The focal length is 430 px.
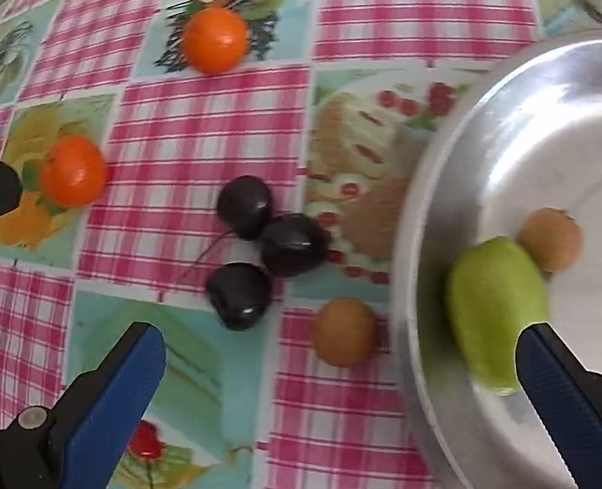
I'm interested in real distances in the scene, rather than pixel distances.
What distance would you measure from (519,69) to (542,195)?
0.180ft

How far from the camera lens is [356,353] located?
0.495ft

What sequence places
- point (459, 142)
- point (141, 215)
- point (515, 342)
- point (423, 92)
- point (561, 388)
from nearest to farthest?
point (561, 388), point (515, 342), point (459, 142), point (423, 92), point (141, 215)

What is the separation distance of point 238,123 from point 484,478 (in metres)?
0.19

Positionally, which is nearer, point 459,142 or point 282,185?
point 459,142

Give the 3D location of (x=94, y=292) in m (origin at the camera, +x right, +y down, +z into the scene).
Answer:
(-0.110, 0.027, 0.209)

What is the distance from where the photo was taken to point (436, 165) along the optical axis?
0.14 m

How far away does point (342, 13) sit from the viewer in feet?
0.70

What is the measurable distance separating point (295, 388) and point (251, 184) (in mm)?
87

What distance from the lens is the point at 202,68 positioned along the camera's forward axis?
20.9 centimetres

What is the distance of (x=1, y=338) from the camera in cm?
22.1

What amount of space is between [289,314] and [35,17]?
1.207ft

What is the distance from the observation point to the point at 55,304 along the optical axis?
0.21 metres

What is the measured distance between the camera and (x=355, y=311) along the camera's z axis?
0.15 metres

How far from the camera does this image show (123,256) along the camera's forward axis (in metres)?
0.21

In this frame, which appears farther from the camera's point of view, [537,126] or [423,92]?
[423,92]

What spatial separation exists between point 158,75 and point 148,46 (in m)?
0.03

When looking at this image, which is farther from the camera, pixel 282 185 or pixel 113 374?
pixel 282 185

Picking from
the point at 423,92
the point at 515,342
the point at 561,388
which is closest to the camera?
the point at 561,388

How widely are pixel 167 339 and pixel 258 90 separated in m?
0.13

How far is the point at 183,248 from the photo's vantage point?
0.20 metres

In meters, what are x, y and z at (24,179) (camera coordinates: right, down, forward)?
(-0.192, -0.039, 0.249)

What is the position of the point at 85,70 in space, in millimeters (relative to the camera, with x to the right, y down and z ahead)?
(-156, -119, 259)
